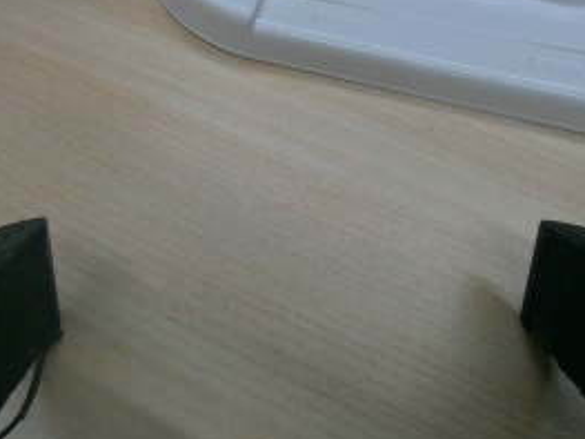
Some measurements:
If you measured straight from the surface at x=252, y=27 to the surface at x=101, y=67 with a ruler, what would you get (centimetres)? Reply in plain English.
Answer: The actual distance between the surface at x=252, y=27 and the surface at x=101, y=67 is close to 4.1 cm.
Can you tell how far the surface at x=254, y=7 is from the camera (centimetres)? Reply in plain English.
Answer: From the look of it, the surface at x=254, y=7 is 11.9 cm from the camera.
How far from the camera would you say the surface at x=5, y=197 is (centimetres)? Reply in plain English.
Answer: The camera sees the surface at x=5, y=197 at a depth of 10.4 cm.
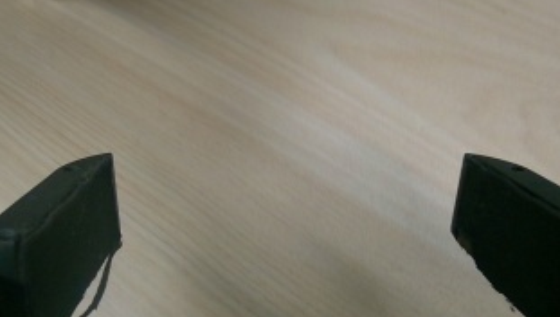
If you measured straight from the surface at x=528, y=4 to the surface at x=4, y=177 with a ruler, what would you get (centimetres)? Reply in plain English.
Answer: The actual distance between the surface at x=528, y=4 and the surface at x=4, y=177 is close to 23.0 cm.
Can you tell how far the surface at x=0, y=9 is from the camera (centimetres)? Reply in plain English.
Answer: From the look of it, the surface at x=0, y=9 is 17.2 cm from the camera.
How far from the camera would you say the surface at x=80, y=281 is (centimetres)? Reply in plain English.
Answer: The camera sees the surface at x=80, y=281 at a depth of 7.3 cm.
